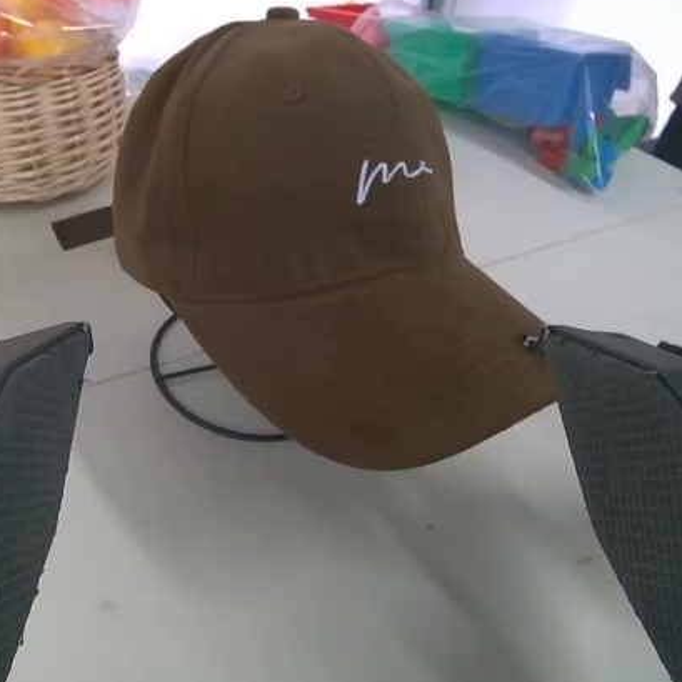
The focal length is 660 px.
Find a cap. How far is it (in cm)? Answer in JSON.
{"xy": [284, 194], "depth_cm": 25.4}
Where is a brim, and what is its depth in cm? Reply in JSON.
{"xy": [399, 369], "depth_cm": 23.9}
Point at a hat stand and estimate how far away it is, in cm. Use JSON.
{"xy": [162, 377], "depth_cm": 36.3}
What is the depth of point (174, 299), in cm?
28.1
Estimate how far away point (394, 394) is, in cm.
23.5
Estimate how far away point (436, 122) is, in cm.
29.2
